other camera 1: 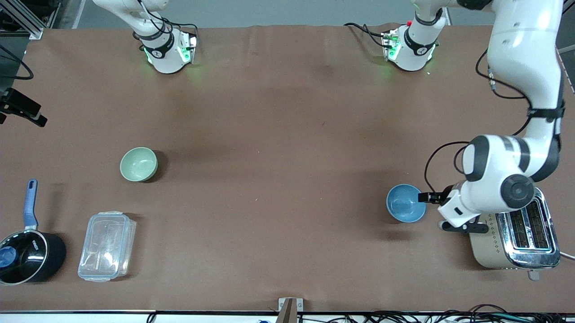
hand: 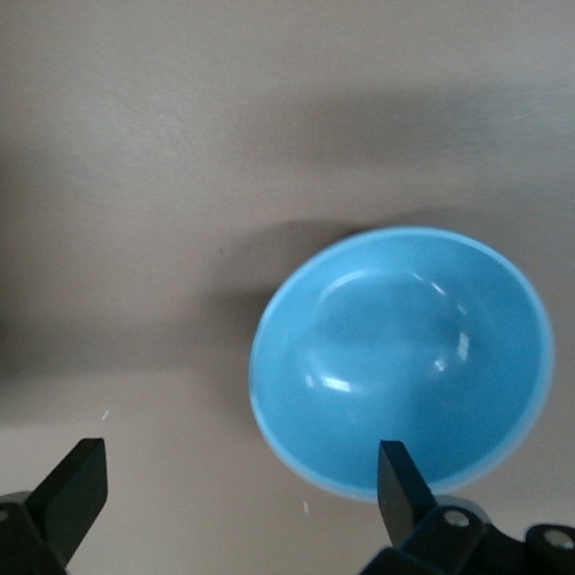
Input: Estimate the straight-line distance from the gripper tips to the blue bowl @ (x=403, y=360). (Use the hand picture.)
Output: 12.4 cm
